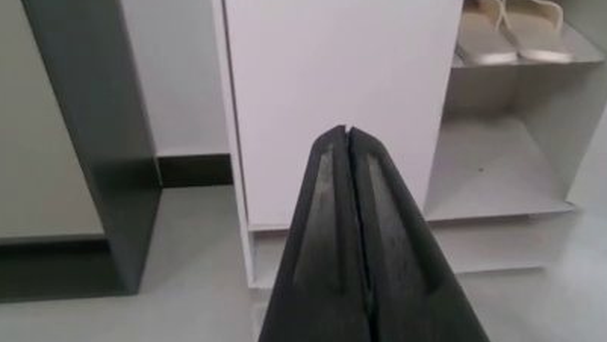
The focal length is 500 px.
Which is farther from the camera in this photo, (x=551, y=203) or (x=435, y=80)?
(x=551, y=203)

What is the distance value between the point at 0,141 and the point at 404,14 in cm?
44.2

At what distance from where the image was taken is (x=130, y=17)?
71.1 centimetres

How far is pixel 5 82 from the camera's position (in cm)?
48.7

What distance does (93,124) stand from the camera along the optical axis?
1.894 feet

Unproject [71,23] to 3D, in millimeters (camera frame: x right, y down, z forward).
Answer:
(-251, -160, 532)

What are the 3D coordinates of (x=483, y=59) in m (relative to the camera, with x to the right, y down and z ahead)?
(0.203, -0.125, 0.551)

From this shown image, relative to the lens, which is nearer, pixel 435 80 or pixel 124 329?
pixel 435 80

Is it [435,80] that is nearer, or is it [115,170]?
[435,80]

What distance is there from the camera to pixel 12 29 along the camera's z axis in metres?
0.456

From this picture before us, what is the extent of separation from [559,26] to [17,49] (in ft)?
2.025

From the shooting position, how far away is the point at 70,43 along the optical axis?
1.725 ft

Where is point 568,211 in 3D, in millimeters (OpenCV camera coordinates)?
(357, 54, 659)

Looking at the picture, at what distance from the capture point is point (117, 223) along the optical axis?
0.640 metres

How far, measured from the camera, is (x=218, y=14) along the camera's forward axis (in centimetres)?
45.6

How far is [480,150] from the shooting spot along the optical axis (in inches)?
29.49

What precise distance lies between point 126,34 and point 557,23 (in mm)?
592

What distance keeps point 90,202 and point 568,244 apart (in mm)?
647

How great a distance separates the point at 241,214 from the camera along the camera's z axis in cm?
61.3

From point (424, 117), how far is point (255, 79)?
190mm

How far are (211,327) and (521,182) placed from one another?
0.476 meters
